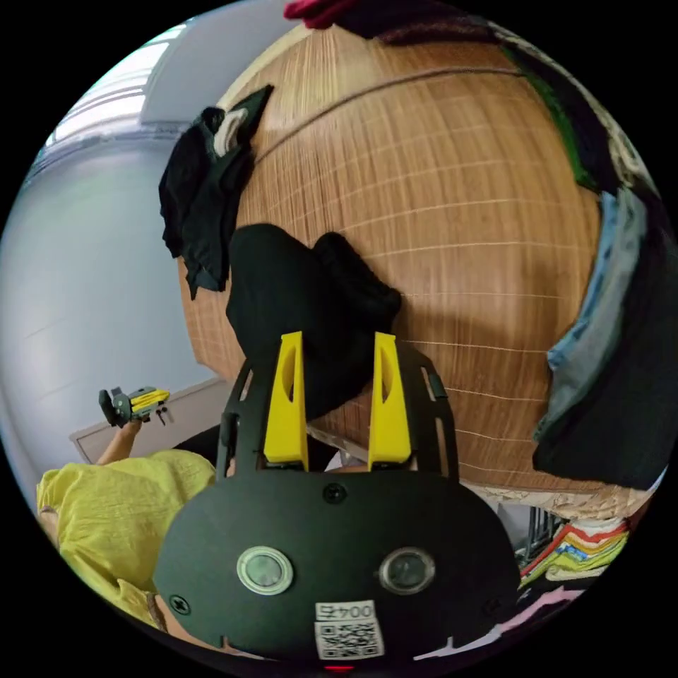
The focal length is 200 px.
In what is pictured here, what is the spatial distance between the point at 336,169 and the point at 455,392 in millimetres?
363

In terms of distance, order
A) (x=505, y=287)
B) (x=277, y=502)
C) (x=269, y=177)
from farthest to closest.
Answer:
(x=269, y=177) → (x=505, y=287) → (x=277, y=502)

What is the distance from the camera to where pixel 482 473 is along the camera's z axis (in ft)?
0.693

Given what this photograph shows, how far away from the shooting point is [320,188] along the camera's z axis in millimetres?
256

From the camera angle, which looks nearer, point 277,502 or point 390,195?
point 277,502

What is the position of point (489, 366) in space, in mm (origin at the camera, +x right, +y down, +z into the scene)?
(178, 24, 189)

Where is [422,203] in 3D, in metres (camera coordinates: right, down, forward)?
(0.101, -0.168, 0.184)

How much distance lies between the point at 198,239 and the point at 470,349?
0.834m

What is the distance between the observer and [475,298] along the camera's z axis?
0.183 meters

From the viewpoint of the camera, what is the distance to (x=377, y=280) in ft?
0.801

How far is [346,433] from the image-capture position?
377 mm

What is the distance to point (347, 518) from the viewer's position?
0.129 ft

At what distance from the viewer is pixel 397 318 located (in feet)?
0.820

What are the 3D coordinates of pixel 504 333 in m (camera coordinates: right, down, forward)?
(0.186, -0.013, 0.171)

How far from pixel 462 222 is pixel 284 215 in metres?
0.305

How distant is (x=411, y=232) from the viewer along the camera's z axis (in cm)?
20.5

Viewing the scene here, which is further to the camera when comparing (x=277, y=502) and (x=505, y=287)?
(x=505, y=287)

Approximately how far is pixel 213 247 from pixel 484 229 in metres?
0.680

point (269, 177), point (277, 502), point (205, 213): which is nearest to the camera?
point (277, 502)

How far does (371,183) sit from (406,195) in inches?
2.21

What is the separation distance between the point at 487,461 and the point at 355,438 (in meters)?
0.242

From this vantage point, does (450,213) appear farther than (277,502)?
Yes

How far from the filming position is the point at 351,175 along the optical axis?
220 mm
